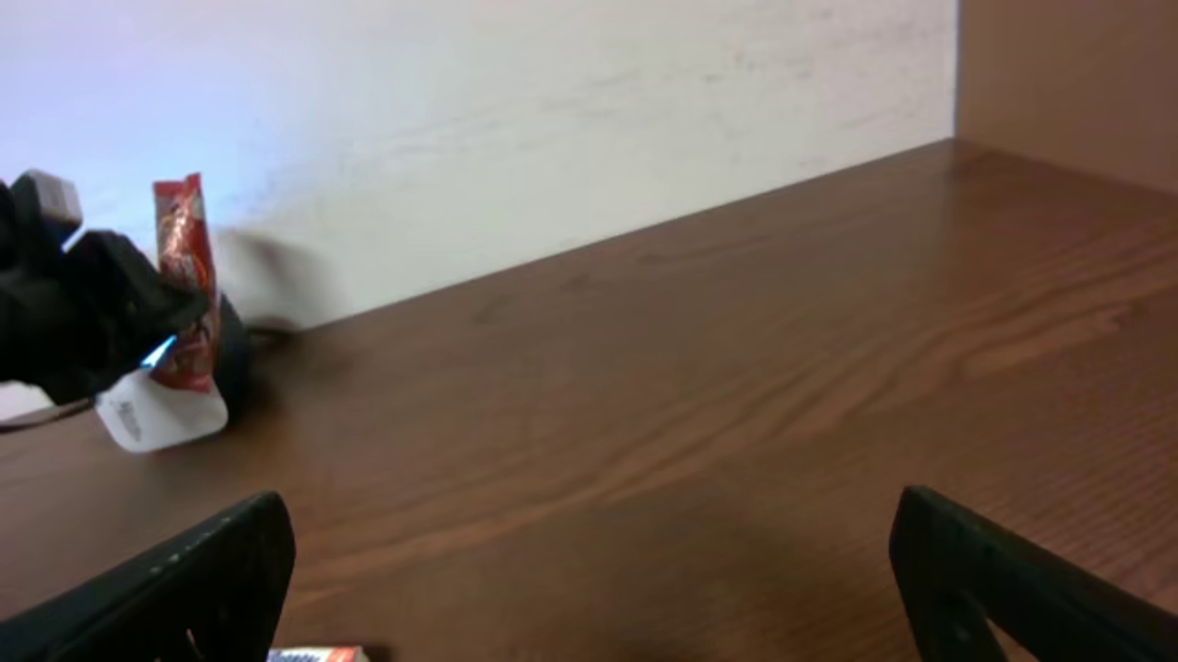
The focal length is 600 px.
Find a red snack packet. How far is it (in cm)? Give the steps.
Location: (181, 370)
Opposite edges: (185, 388), (187, 179)
Size in the image = √((187 - 185)² + (388 - 179)²) = 209 px
Actual size ≈ 15.4 cm
Depth = focal length × actual size / size in the image = 600 × 15.4 / 209 = 44.2 cm
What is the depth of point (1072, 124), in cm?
50.5
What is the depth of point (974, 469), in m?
0.28
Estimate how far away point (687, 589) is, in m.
0.26
